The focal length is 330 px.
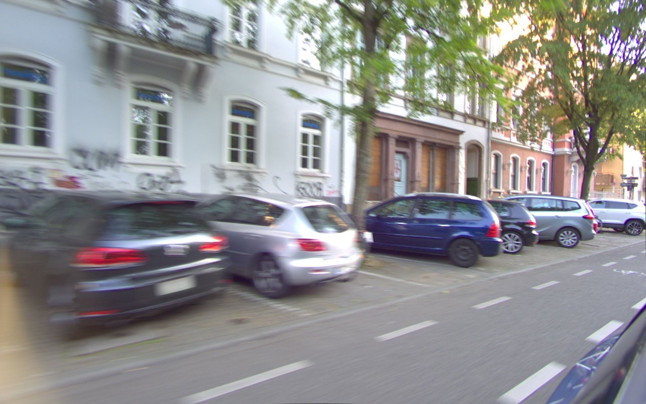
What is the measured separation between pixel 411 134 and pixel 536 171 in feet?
43.1

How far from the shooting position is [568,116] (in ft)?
50.2

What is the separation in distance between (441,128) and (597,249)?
8.13m

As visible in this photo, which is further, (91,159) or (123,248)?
(91,159)

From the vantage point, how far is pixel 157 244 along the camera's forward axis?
345 centimetres

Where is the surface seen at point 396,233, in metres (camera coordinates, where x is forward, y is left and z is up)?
(7.97, -1.86, -0.81)

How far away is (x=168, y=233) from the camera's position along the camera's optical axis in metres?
3.62

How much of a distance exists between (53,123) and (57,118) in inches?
6.6

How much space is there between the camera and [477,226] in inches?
289

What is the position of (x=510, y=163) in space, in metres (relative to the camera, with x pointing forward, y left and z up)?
(20.38, -11.70, 2.04)

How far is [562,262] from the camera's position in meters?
8.55

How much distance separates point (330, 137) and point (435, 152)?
6658mm

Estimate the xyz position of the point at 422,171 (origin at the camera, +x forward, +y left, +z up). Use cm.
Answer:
(1602, -497, 124)

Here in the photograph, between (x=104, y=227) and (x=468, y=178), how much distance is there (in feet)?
64.6

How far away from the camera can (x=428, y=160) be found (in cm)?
1651

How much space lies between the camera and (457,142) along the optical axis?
17.2 meters

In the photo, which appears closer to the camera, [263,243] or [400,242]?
[263,243]

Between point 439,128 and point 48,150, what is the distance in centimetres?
1510

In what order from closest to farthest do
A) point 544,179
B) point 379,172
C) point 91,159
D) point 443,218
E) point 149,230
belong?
point 149,230 → point 443,218 → point 91,159 → point 379,172 → point 544,179

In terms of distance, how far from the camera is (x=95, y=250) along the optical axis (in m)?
3.16

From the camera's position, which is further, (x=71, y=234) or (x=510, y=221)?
(x=510, y=221)

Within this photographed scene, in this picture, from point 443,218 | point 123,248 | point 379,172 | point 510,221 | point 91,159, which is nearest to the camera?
point 123,248

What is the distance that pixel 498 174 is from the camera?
20.3 meters
